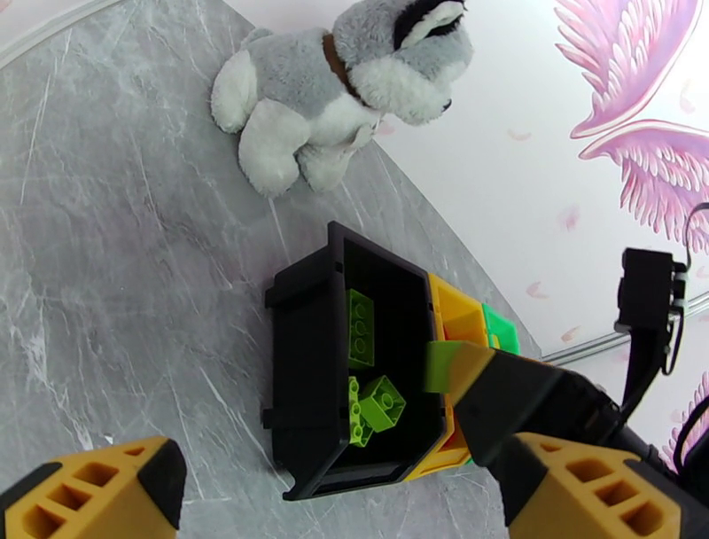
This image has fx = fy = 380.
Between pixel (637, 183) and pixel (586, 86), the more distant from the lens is pixel (637, 183).
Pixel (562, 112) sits 42.0 cm from the camera.
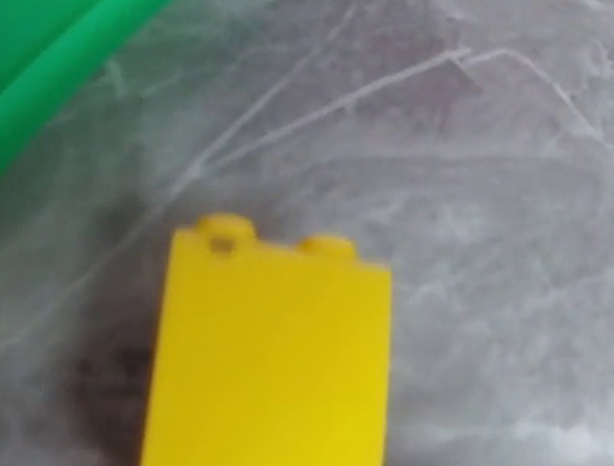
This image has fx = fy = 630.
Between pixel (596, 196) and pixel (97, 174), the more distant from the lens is pixel (596, 196).
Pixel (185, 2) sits 13.9 cm from the camera.
